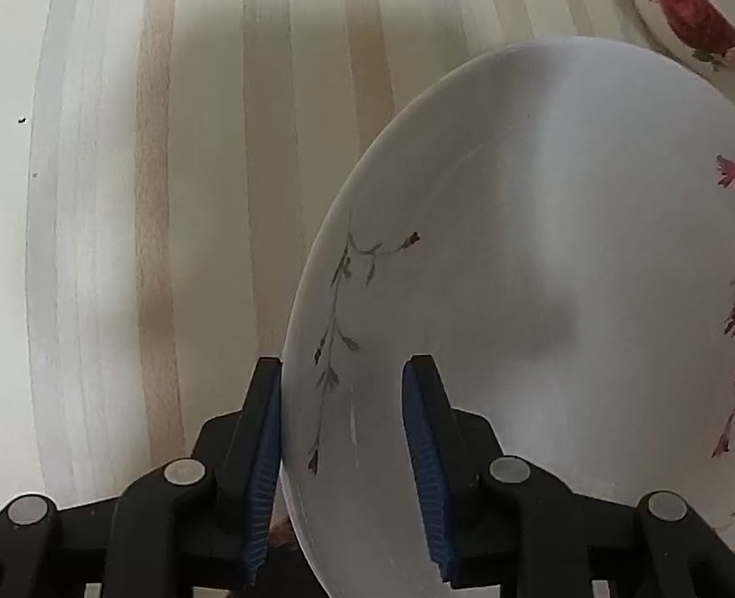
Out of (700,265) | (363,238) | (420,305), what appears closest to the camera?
(363,238)

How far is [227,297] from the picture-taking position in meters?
0.169

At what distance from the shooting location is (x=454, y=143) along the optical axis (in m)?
0.139

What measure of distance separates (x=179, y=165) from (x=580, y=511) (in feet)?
0.519

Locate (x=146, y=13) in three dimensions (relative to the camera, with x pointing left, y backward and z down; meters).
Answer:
(0.085, -0.166, -0.108)

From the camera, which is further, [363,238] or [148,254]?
[148,254]

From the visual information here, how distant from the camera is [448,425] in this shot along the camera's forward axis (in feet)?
0.300

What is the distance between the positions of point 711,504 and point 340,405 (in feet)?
0.492

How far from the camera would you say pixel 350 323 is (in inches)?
5.31

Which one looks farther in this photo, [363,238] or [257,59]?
[257,59]

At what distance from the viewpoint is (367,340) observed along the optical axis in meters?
0.142

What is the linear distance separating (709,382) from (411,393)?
140 mm

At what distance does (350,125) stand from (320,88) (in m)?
0.018

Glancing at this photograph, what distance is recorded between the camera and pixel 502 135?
0.149 m

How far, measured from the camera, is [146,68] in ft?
0.545

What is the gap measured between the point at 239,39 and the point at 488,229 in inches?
4.46

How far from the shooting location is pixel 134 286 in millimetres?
164

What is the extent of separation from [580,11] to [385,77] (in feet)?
0.346

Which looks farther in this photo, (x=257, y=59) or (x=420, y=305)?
(x=257, y=59)

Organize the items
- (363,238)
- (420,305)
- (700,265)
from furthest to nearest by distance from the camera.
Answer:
(700,265)
(420,305)
(363,238)

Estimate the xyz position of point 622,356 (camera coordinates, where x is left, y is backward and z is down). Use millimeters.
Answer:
(-92, -173, 23)

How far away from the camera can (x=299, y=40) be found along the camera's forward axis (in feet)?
0.580

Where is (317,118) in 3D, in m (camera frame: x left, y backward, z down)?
(0.018, -0.177, -0.063)
